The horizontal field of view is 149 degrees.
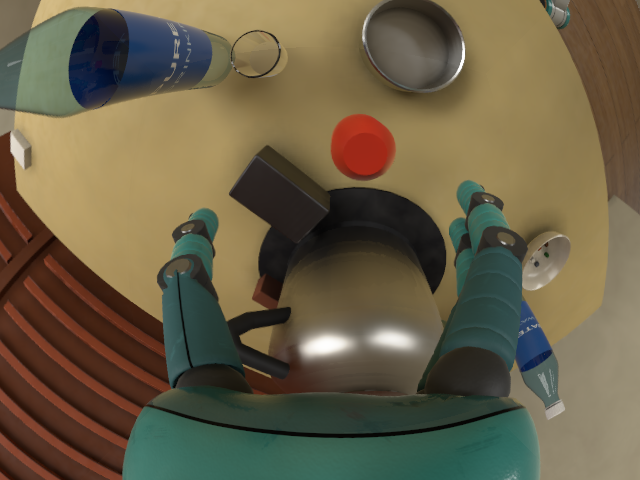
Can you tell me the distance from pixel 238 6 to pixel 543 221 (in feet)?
1.755

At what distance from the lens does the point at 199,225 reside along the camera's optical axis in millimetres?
110

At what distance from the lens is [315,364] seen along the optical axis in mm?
191

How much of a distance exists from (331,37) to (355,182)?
17.4 cm

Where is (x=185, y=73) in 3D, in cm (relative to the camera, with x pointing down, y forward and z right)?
(-13.2, 14.2, -10.6)

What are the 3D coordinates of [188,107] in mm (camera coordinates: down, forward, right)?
(-163, 241, -161)

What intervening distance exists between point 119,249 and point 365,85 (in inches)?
20.47

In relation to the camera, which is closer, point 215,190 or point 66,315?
point 215,190

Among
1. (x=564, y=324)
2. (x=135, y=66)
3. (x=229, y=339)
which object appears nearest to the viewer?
(x=229, y=339)

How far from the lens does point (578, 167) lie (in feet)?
0.756

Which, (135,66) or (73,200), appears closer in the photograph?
(135,66)

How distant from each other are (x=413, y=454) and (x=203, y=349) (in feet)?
0.173

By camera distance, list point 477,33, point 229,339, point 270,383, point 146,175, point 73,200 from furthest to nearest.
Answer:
point 270,383 > point 73,200 > point 146,175 > point 477,33 > point 229,339

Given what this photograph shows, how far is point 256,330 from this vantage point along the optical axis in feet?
1.599

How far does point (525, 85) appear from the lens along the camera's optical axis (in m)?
0.189

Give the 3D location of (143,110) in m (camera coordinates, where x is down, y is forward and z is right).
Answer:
(-0.174, 0.238, -0.237)

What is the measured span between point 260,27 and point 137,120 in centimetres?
20.7

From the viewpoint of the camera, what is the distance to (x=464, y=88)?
21.1 cm

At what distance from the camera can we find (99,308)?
0.532 m

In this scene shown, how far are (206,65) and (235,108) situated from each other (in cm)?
8.2

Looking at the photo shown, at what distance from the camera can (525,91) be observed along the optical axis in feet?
0.635

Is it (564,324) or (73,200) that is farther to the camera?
(564,324)

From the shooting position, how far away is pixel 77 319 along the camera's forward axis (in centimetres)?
47.3
